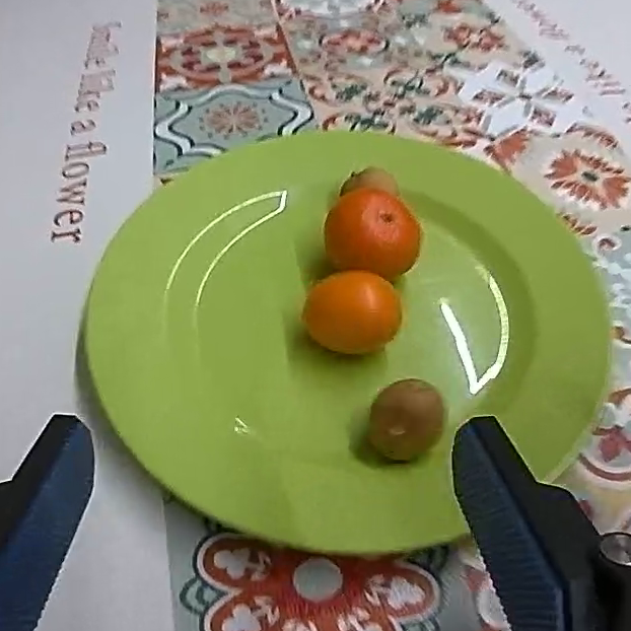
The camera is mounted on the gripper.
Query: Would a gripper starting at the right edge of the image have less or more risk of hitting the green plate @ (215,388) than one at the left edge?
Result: less
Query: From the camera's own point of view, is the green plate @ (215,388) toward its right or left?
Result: left
